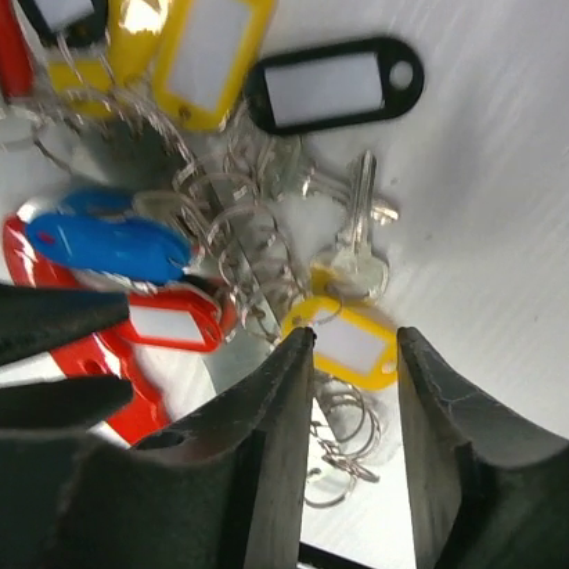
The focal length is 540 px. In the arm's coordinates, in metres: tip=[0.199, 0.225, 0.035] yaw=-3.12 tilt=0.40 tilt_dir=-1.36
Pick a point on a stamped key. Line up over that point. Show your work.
Stamped key: at (357, 273)
Where the gripper would land: (363, 285)
Offset right in the image ≈ -0.002 m
Offset up in the image ≈ 0.004 m
Image right, in the arm's axes = (cos(yaw), sin(yaw)) = (cos(-3.12), sin(-3.12)) = (-1.000, -0.022)
Image up, in the arm's axes = (-sin(yaw), cos(yaw)) = (0.022, -1.000)
Move = offset right × image right + offset up × image up = -0.002 × (-1.000, -0.022) + 0.004 × (0.022, -1.000) = (0.002, -0.004) m
New position = tip + move = (0.199, 0.225) + (0.002, -0.004) = (0.201, 0.221) m
Length of the move = √(0.002² + (-0.004)²) = 0.004 m
Lined up before moving (within 0.02 m)? 0.004 < 0.02, so yes
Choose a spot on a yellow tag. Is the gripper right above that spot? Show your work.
Yellow tag: at (226, 3)
Where the gripper would land: (363, 285)
Offset right in the image ≈ -0.035 m
Offset up in the image ≈ 0.082 m
Image right, in the arm's axes = (cos(yaw), sin(yaw)) = (cos(-3.12), sin(-3.12)) = (-1.000, -0.022)
Image up, in the arm's axes = (-sin(yaw), cos(yaw)) = (0.022, -1.000)
Move = offset right × image right + offset up × image up = -0.035 × (-1.000, -0.022) + 0.082 × (0.022, -1.000) = (0.037, -0.081) m
New position = tip + move = (0.199, 0.225) + (0.037, -0.081) = (0.236, 0.144) m
Length of the move = √(0.037² + (-0.081)²) = 0.089 m
Lined up (within 0.02 m)? 0.089 ≥ 0.02, so no
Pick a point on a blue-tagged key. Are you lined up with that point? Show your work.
Blue-tagged key: at (133, 247)
Where the gripper would land: (363, 285)
Offset right in the image ≈ -0.066 m
Offset up in the image ≈ 0.018 m
Image right, in the arm's axes = (cos(yaw), sin(yaw)) = (cos(-3.12), sin(-3.12)) = (-1.000, -0.022)
Image up, in the arm's axes = (-sin(yaw), cos(yaw)) = (0.022, -1.000)
Move = offset right × image right + offset up × image up = -0.066 × (-1.000, -0.022) + 0.018 × (0.022, -1.000) = (0.066, -0.017) m
New position = tip + move = (0.199, 0.225) + (0.066, -0.017) = (0.265, 0.208) m
Length of the move = √(0.066² + (-0.017)²) = 0.068 m
Lined up (within 0.02 m)? 0.068 ≥ 0.02, so no
